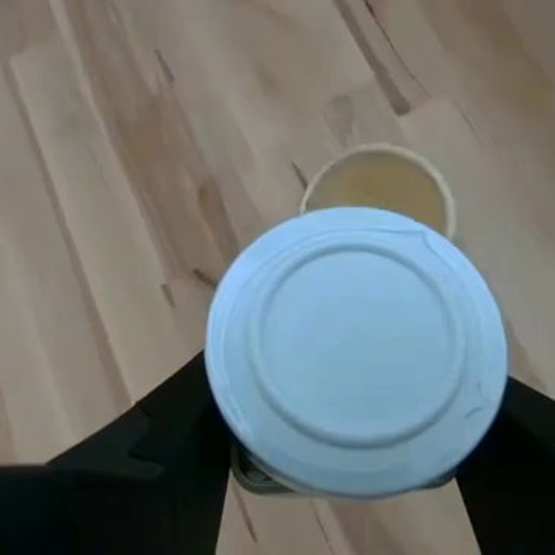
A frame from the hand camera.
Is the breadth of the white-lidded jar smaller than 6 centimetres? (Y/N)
Y
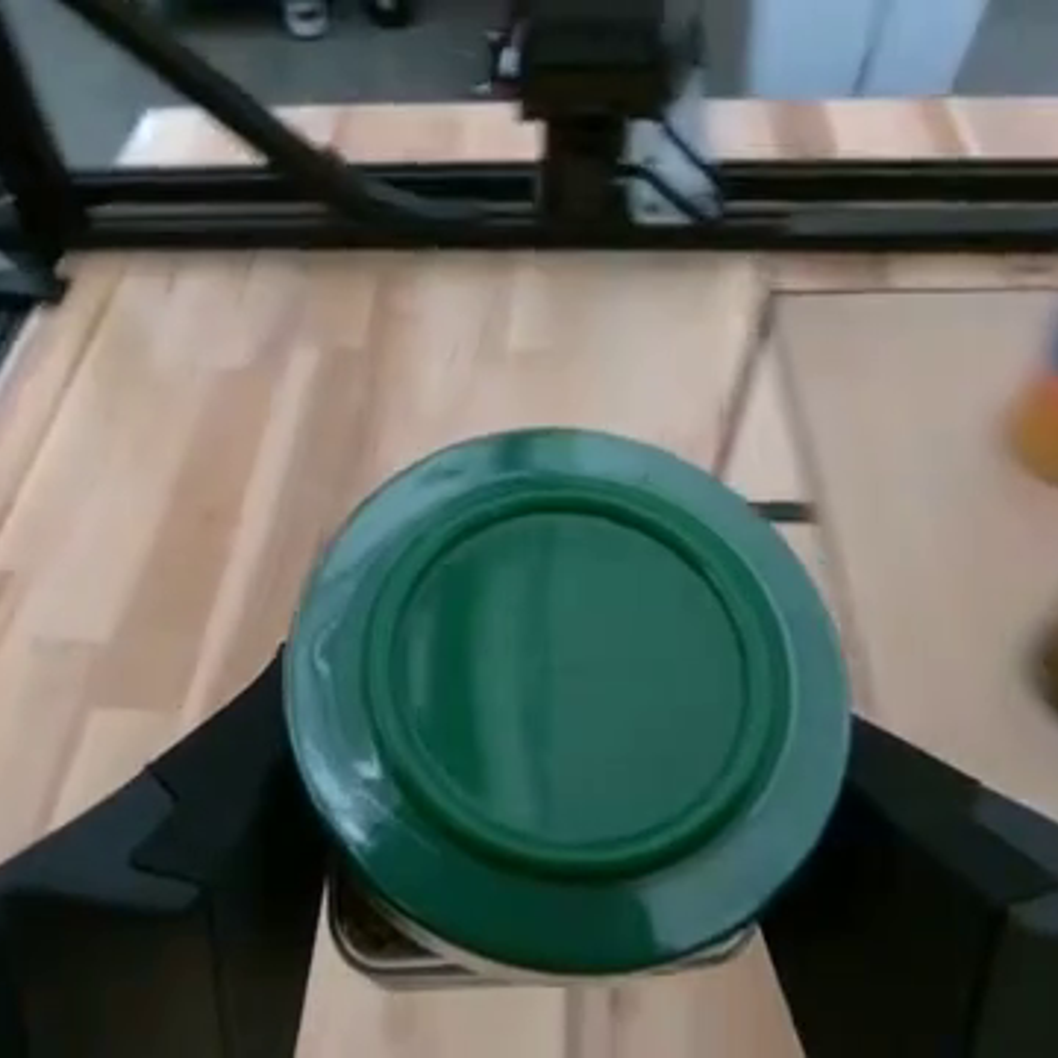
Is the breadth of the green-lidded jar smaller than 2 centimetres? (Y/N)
N
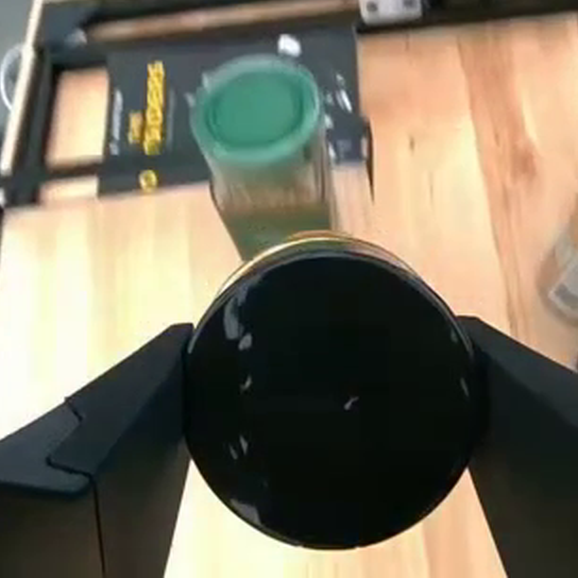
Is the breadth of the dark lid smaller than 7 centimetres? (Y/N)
Y
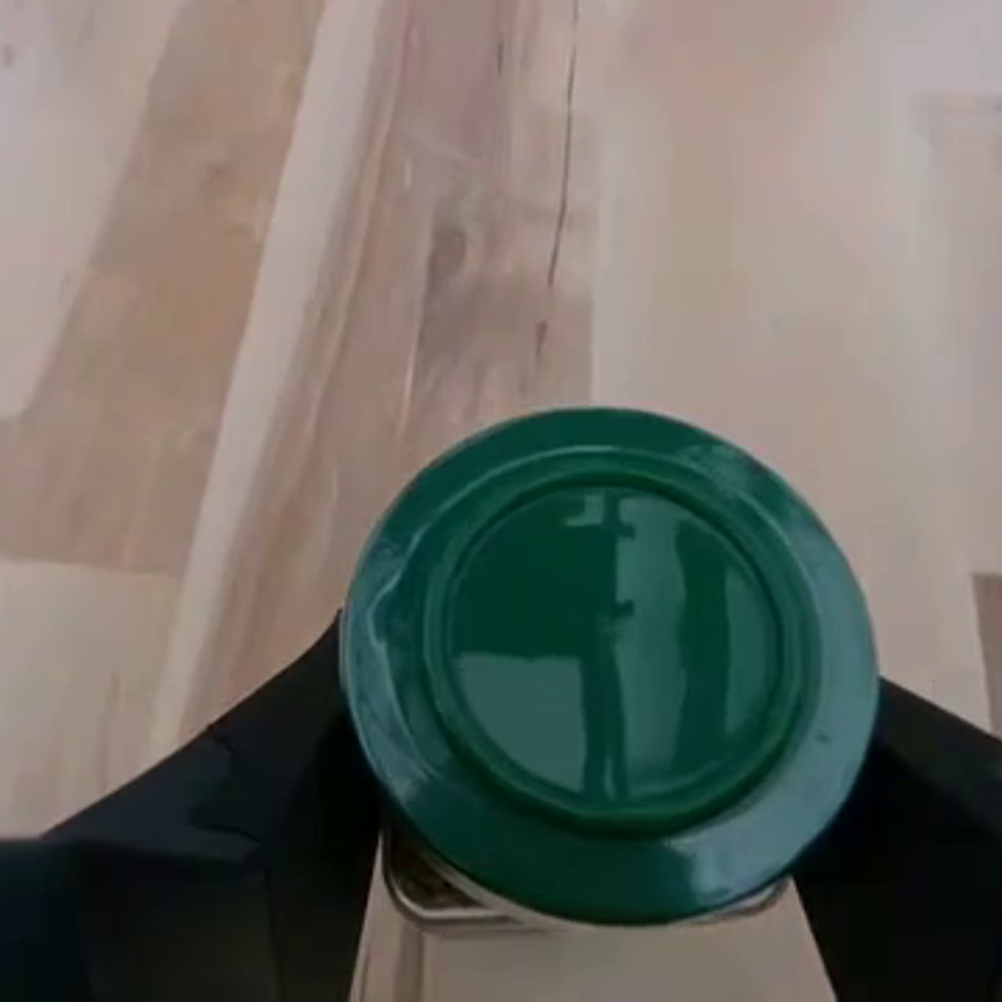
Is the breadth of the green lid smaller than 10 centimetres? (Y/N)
Y
